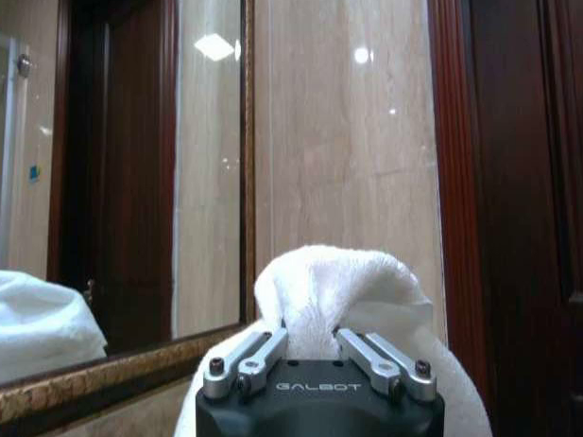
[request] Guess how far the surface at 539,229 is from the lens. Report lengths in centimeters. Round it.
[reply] Maybe 58cm.
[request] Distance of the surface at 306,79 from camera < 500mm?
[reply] No.
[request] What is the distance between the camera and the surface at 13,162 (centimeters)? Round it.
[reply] Roughly 159cm.
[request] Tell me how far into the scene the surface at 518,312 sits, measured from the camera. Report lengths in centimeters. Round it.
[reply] The camera is 58cm from the surface at 518,312.
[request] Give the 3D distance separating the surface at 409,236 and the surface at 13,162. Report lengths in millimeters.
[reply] Around 1963mm.
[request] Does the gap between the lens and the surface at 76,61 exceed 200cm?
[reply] No.
